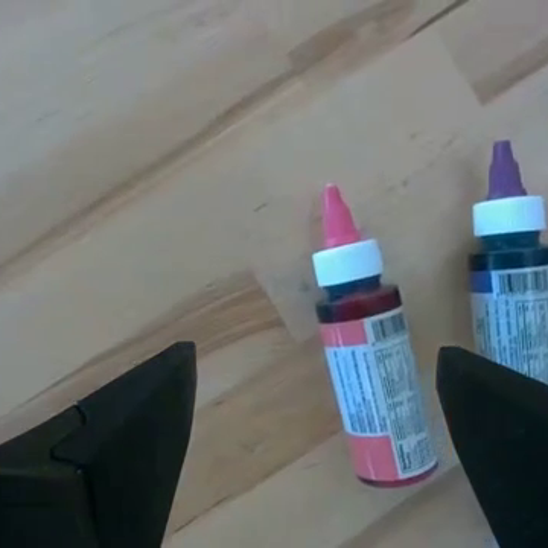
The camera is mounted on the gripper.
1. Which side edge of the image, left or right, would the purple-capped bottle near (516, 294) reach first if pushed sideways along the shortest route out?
right
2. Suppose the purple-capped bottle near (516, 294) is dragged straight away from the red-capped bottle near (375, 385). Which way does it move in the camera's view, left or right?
right
